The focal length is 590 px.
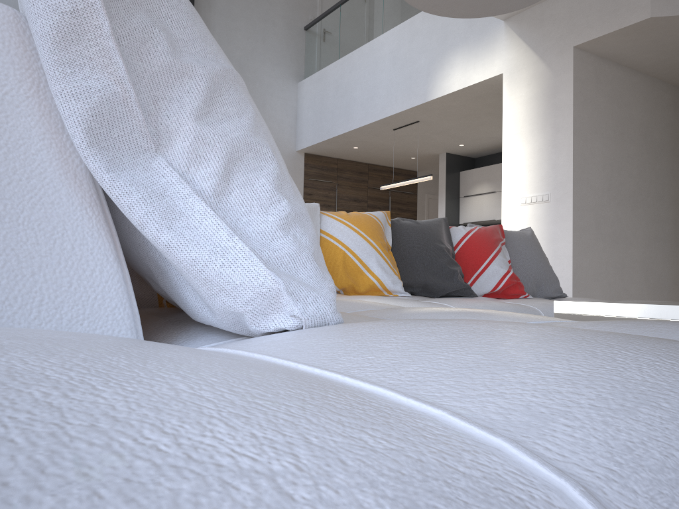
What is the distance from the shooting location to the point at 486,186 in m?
8.40

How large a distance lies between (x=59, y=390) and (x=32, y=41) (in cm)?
46

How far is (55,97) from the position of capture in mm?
511

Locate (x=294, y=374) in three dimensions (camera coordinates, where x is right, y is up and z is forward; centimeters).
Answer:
(-2, -6, 29)

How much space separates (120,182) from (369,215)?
2156 millimetres

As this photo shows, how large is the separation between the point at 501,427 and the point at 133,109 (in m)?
0.45

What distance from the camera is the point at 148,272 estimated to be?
664 millimetres

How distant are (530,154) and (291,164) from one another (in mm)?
4417

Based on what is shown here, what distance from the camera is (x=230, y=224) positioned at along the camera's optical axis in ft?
1.88

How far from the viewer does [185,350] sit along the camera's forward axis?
0.31 meters

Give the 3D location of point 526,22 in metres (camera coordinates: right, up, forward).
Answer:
(1.68, 2.09, 5.29)

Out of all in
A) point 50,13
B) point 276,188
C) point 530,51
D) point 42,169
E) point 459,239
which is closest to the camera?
point 50,13

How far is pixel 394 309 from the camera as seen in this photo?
1051 mm

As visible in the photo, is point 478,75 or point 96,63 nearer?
point 96,63

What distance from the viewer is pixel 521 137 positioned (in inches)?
207

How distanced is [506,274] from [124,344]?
276 cm

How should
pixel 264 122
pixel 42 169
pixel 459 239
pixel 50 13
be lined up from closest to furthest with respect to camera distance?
pixel 50 13 → pixel 42 169 → pixel 264 122 → pixel 459 239

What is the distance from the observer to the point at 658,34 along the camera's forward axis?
4.59 meters

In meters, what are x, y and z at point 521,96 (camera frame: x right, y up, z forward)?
(1.64, 1.42, 5.29)

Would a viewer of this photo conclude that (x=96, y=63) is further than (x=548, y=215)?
No

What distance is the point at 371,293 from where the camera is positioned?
247cm

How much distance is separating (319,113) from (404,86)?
1.91 m

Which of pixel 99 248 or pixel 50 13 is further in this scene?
pixel 99 248
